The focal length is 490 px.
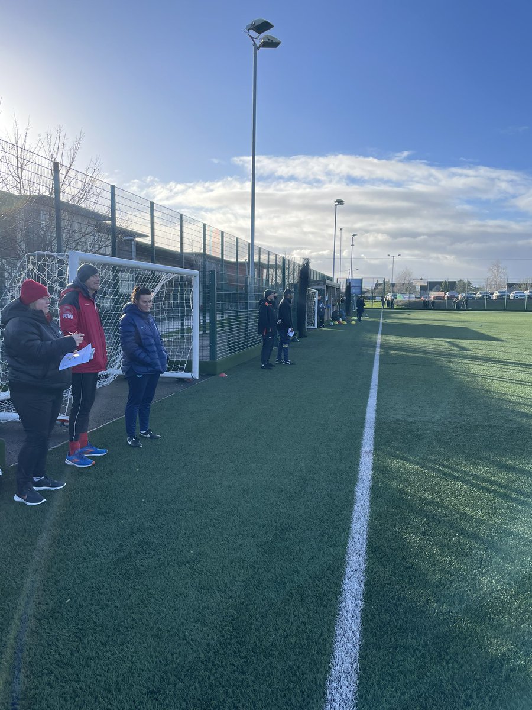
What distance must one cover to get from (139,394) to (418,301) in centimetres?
6410

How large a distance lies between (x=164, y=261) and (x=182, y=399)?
3687 mm

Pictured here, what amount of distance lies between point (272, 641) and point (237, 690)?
35 centimetres

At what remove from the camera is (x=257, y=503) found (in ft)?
13.9

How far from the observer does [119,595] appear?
117 inches

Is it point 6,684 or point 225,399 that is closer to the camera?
point 6,684

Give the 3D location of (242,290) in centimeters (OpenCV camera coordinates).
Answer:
(-69, -185, 1410)

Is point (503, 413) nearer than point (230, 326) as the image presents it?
Yes

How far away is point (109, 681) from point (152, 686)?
0.71ft

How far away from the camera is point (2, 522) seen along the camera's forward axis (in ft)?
12.7

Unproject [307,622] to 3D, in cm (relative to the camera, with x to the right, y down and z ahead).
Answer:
(23, 150, 274)

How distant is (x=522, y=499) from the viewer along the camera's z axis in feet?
14.4

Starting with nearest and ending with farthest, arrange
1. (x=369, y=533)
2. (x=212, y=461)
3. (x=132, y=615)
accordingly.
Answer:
(x=132, y=615), (x=369, y=533), (x=212, y=461)

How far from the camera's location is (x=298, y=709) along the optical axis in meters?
2.18

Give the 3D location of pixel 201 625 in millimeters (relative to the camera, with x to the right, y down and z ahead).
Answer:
(-355, 1496, 2707)

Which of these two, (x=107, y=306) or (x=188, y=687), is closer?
(x=188, y=687)

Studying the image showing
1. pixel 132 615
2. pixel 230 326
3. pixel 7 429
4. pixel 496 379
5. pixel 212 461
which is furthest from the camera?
pixel 230 326

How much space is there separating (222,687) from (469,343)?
18312mm

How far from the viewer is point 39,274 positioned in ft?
23.0

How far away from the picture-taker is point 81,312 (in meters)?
4.91

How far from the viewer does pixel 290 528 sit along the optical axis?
3.79 m

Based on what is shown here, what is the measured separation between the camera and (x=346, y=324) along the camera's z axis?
99.3 feet

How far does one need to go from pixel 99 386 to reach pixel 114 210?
10.7 ft
